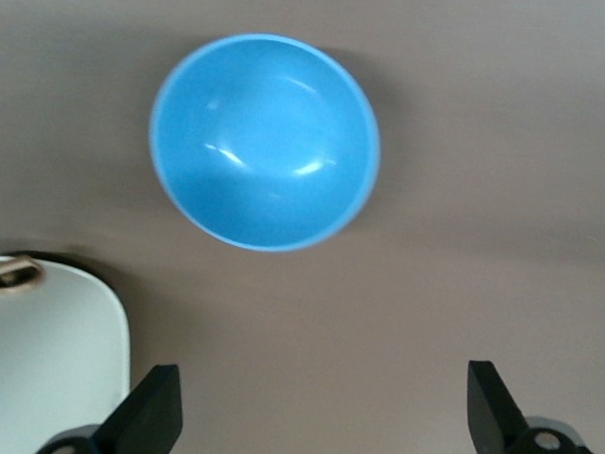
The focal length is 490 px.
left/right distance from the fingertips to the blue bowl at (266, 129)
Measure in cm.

Left by 5.2 cm

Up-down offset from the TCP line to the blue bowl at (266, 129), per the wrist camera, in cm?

Up by 8.7 cm

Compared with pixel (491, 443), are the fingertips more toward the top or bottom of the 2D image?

Top

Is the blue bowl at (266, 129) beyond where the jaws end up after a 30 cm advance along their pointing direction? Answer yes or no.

No

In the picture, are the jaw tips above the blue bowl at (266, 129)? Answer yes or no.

No

